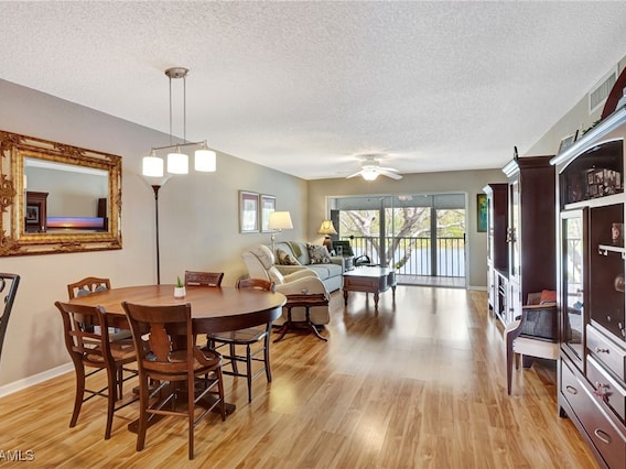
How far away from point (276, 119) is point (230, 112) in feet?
1.57

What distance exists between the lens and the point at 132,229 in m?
3.86

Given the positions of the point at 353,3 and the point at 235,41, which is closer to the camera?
the point at 353,3

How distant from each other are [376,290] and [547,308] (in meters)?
2.70

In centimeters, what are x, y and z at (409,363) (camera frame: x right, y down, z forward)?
(89, 119, 335)

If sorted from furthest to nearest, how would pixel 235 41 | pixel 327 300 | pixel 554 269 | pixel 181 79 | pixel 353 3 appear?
1. pixel 327 300
2. pixel 554 269
3. pixel 181 79
4. pixel 235 41
5. pixel 353 3

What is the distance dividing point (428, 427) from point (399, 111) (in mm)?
2753

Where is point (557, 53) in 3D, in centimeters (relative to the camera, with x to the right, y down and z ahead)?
(161, -120, 240)

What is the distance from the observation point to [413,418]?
2387mm

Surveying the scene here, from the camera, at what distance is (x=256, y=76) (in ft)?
8.97

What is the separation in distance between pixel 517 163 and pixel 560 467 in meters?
2.39

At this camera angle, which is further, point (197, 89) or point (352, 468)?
point (197, 89)

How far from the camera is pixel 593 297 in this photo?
195cm

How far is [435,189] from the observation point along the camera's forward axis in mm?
7500

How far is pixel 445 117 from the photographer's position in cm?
379

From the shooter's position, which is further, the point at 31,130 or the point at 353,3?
the point at 31,130

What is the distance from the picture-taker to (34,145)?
2.95 m

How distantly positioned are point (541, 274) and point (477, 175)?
434cm

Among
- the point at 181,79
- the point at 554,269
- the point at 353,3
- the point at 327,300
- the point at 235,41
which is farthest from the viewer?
the point at 327,300

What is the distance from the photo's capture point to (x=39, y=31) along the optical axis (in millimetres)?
2085

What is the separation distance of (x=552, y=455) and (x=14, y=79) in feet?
14.4

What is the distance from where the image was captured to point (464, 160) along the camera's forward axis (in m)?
6.25

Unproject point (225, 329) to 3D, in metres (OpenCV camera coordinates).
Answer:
(-0.50, 0.55, 2.08)
